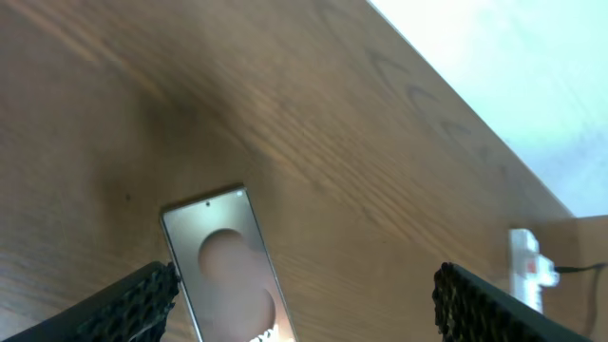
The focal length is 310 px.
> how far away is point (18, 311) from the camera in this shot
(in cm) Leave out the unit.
18.7
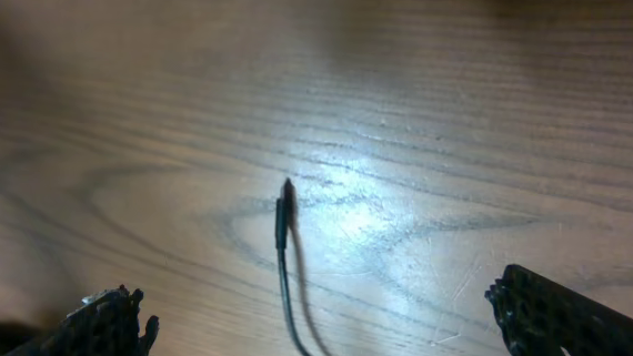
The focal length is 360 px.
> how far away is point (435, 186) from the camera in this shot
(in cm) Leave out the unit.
18.4
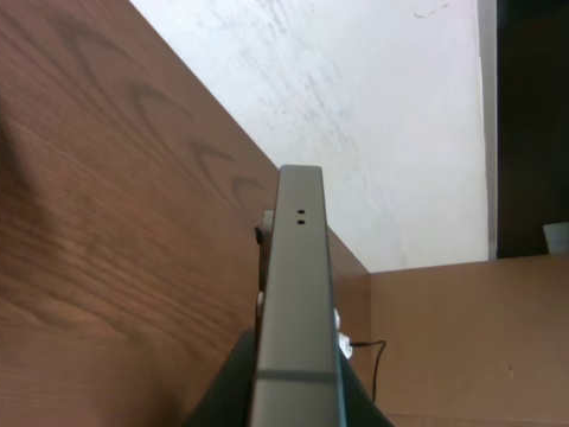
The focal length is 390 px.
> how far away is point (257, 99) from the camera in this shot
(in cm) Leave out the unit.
56.8
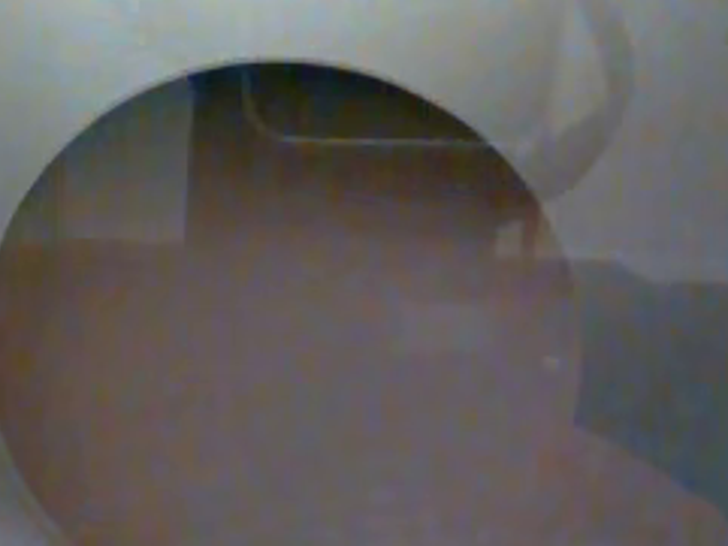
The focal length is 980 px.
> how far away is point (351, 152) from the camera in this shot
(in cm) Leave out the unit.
7.5
